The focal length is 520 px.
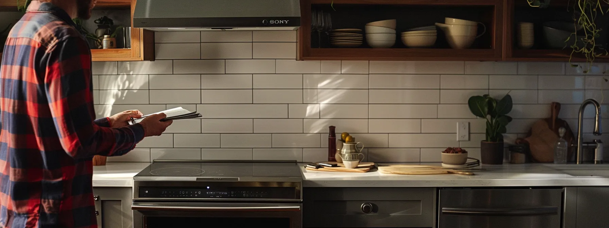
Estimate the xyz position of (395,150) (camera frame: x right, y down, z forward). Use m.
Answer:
(0.51, 0.21, 2.93)

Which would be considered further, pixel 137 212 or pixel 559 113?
pixel 559 113

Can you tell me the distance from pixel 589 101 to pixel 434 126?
0.81 meters

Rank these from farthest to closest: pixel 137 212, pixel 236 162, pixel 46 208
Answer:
1. pixel 236 162
2. pixel 137 212
3. pixel 46 208

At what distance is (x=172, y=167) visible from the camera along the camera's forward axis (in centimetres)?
267

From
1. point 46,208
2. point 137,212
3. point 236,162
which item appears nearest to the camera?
point 46,208

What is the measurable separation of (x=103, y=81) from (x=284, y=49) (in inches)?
40.4

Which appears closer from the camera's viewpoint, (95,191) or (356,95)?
(95,191)

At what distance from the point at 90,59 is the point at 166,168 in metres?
1.28

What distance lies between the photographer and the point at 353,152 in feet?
8.55

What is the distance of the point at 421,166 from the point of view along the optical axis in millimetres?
2668

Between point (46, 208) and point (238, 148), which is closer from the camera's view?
point (46, 208)

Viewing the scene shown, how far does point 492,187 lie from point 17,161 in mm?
1926

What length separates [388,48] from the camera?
103 inches

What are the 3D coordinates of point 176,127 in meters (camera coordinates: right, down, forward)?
(-0.72, 0.08, 2.91)

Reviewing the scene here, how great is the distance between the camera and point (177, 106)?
2871 mm

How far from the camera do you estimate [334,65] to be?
9.44 feet

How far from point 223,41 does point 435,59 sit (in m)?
1.14

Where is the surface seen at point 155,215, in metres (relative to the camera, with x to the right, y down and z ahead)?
(-0.65, 0.45, 2.28)

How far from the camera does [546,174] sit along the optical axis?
8.27ft

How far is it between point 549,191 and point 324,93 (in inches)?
48.3

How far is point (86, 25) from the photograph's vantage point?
2760 millimetres

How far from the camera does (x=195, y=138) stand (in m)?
2.91
